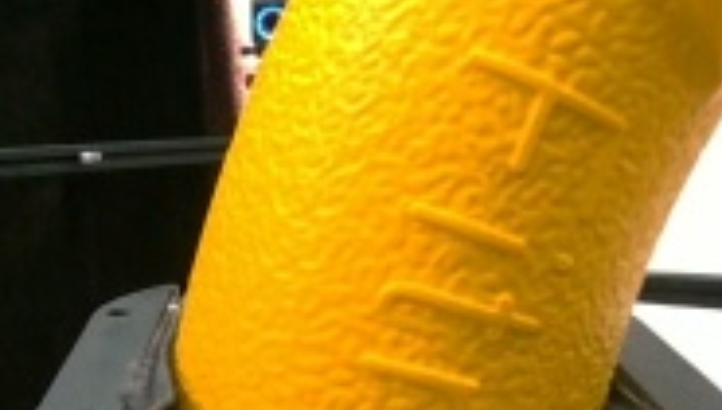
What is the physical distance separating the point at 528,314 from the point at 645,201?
1.4 cm

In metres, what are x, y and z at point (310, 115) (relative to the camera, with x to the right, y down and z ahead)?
(-0.004, -0.007, 0.073)

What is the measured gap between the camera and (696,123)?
74 mm

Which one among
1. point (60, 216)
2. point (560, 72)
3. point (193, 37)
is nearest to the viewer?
point (560, 72)

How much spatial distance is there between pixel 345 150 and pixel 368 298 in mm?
12

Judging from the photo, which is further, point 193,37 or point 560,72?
point 193,37

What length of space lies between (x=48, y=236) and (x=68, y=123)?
16.9cm

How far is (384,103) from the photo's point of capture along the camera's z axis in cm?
7.0

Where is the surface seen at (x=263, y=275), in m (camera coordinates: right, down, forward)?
(-0.008, 0.006, 0.073)

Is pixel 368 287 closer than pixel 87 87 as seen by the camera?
Yes

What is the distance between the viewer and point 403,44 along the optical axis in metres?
0.070

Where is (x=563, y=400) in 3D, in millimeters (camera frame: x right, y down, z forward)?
(18, 17, 74)

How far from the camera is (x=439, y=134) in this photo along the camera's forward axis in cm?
6.9

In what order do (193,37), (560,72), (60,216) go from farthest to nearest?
(193,37)
(60,216)
(560,72)

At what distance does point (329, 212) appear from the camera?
0.071 metres

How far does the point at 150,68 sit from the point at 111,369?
129.8cm

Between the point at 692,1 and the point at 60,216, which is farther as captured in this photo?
the point at 60,216

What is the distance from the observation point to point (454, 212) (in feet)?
0.227

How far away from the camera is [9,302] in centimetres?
114.8

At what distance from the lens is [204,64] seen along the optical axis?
4.589 ft

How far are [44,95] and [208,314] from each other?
1.217 meters

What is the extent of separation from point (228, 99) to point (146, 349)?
1.378 metres

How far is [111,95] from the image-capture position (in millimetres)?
1275
